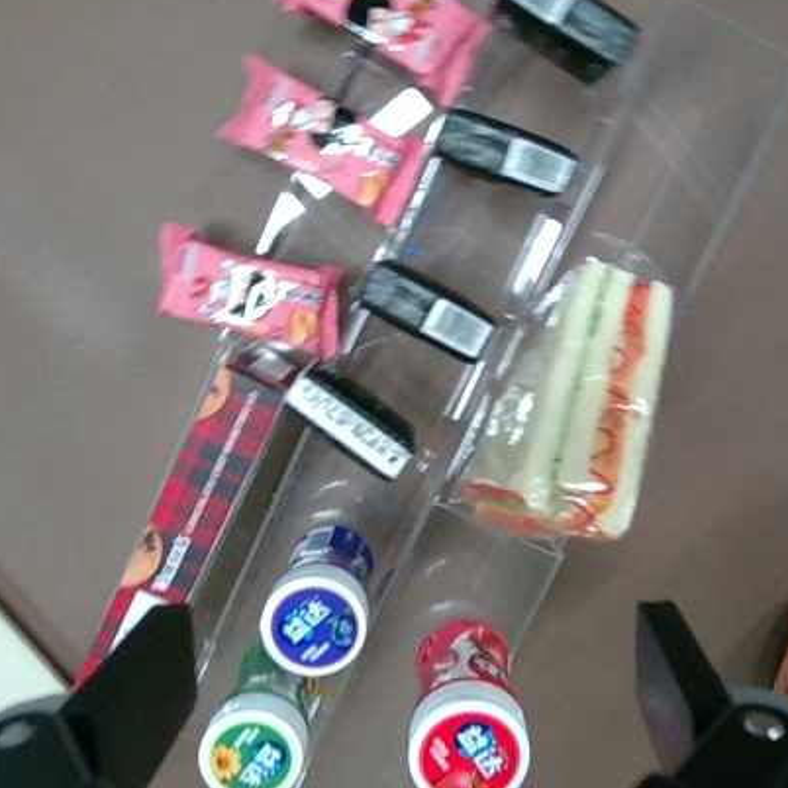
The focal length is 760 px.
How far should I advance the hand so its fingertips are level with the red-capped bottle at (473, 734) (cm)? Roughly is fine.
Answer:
Around 16 centimeters.
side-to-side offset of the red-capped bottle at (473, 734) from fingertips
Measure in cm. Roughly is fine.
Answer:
1 centimeter to the right.
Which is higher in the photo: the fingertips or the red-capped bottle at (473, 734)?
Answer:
The fingertips are higher in the photo.
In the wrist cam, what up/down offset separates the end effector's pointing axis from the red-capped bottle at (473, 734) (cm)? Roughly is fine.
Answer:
14 centimeters down.
